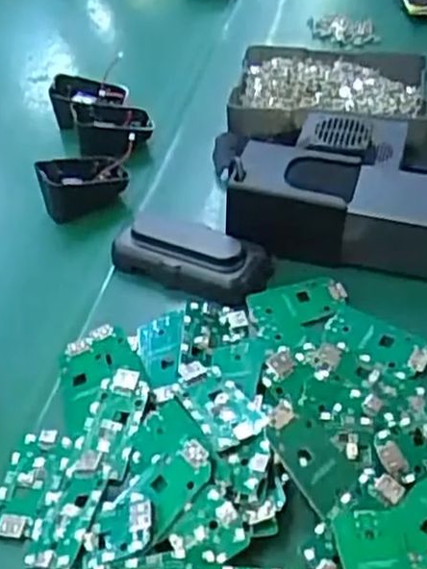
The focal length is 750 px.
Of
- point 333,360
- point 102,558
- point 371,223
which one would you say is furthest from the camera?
point 371,223

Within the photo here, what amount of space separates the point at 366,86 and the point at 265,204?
199mm

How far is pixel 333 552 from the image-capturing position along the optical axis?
35.9 centimetres

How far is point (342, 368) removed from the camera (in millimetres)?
435

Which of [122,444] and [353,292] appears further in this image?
[353,292]

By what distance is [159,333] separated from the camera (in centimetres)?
46.3

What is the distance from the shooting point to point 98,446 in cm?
40.9

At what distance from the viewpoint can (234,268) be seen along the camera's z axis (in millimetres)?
489

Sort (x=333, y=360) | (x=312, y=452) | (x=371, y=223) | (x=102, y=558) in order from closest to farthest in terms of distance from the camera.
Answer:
1. (x=102, y=558)
2. (x=312, y=452)
3. (x=333, y=360)
4. (x=371, y=223)

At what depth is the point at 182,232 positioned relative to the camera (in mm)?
512

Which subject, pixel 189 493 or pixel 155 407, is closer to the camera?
pixel 189 493

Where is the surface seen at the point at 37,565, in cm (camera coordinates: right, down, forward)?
(-8.3, 13.3, 35.6)

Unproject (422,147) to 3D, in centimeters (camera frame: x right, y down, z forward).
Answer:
(16.4, -10.7, 58.6)

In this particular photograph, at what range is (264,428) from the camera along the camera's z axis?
381 millimetres

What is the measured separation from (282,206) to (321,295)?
65mm

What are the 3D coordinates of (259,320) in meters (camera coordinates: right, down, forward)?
(0.029, 0.023, 0.476)

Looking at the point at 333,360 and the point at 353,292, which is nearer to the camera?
the point at 333,360

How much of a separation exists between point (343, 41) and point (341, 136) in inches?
11.11

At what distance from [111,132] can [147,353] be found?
0.837 ft

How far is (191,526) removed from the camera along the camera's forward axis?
1.165 ft

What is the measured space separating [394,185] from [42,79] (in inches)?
17.47

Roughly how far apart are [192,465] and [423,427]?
12.8 centimetres

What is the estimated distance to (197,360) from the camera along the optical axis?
43.3cm
